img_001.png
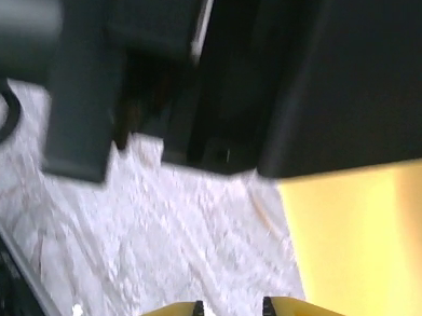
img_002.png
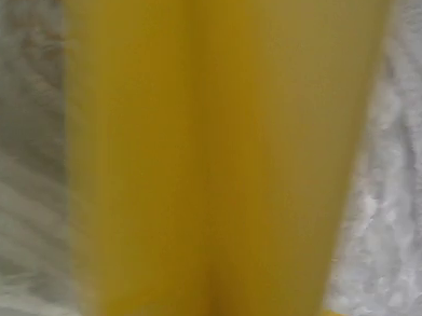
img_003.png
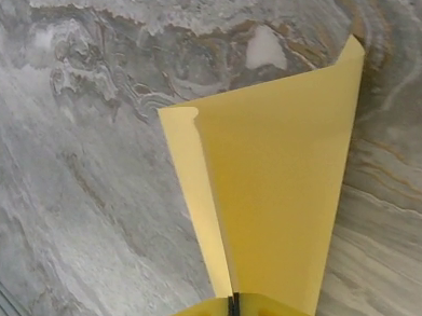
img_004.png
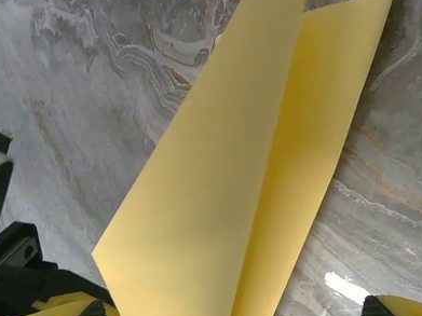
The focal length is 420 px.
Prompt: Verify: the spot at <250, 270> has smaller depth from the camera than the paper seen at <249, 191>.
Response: Nope

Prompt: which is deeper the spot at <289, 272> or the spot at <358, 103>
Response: spot at <289, 272>

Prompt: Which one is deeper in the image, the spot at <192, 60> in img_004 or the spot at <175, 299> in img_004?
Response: spot at <192, 60> in img_004

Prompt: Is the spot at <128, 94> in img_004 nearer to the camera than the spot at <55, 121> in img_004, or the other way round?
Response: spot at <128, 94> in img_004

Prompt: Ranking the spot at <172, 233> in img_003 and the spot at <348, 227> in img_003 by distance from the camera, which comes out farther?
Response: spot at <172, 233> in img_003

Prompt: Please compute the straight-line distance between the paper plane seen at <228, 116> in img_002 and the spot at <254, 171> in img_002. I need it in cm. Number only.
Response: 1.6

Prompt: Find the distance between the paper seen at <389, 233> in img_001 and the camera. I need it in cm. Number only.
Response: 13.7

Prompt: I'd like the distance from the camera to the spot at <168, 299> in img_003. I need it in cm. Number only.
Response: 26.4

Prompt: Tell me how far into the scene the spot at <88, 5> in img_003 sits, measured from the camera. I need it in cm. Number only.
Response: 27.3

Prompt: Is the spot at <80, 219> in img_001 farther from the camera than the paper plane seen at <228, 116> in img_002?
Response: Yep

